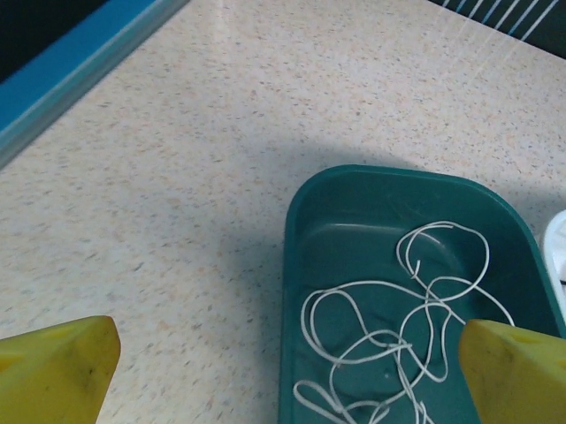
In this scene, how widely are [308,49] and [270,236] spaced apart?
0.730 feet

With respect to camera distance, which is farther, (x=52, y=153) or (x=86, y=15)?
(x=86, y=15)

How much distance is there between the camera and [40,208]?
246mm

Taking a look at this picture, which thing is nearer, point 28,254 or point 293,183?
point 28,254

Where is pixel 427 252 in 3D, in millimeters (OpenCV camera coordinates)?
(115, 32, 272)

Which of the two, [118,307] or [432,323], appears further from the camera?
[432,323]

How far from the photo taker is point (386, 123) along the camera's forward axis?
33.7cm

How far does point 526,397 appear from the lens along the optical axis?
0.069 metres

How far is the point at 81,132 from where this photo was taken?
0.280 metres

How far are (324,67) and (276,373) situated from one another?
0.294m

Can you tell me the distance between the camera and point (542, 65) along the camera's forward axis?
1.385 feet

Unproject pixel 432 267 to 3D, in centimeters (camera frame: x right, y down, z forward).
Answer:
(11.6, 4.3, 26.8)

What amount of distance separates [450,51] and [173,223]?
0.376 m

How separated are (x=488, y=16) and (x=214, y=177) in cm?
42.2

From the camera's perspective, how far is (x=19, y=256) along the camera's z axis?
0.229 meters

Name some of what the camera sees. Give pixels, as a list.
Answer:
- thin whitish looping cable (398, 327)

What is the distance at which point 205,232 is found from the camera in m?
0.258

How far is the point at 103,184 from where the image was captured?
0.262 metres
